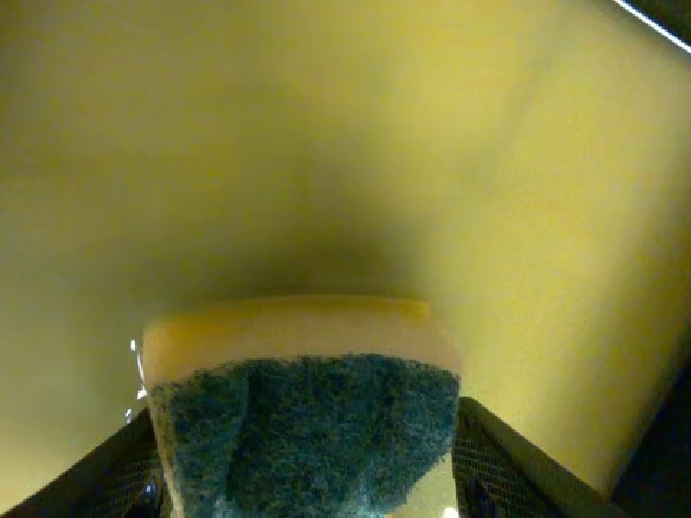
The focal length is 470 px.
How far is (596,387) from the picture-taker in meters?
0.119

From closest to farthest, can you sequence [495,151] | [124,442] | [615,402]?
[124,442] < [495,151] < [615,402]

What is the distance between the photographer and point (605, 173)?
0.351 feet

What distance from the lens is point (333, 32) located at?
0.285 ft

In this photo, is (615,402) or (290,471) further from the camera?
(615,402)

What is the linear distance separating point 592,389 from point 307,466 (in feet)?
0.255

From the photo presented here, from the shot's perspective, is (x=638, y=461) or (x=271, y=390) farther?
(x=638, y=461)

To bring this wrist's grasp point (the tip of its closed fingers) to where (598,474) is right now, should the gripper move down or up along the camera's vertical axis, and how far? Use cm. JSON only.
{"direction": "down", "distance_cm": 2.2}

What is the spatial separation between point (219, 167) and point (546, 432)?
10.0cm

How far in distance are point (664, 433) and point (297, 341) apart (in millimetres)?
108

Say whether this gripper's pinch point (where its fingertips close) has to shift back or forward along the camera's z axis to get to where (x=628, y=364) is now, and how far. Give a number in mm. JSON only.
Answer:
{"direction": "forward", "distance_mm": 25}

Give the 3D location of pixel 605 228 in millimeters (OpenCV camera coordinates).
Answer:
(59, -7, 110)

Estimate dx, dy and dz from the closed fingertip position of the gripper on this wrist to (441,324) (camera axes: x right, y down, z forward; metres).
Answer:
(0.028, -0.019, 0.010)

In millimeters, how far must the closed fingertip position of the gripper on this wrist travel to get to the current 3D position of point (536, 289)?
59

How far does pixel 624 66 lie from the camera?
10.2cm

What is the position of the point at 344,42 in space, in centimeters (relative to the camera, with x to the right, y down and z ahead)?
(0.0, -4.1, 8.8)

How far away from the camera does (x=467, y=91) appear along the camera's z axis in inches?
3.76

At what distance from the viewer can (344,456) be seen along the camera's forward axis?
83 millimetres

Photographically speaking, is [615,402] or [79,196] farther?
[615,402]

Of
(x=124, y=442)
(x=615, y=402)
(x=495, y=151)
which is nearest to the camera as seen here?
(x=124, y=442)

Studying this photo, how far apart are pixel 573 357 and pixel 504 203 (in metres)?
0.043

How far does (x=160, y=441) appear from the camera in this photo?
75 millimetres

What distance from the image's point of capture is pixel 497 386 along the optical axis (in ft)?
0.368

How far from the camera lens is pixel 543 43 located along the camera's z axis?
0.319 ft

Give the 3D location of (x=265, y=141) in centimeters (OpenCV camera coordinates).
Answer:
(-1.5, -2.2, 8.8)

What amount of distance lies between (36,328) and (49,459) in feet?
0.091

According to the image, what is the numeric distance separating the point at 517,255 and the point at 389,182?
0.034 metres
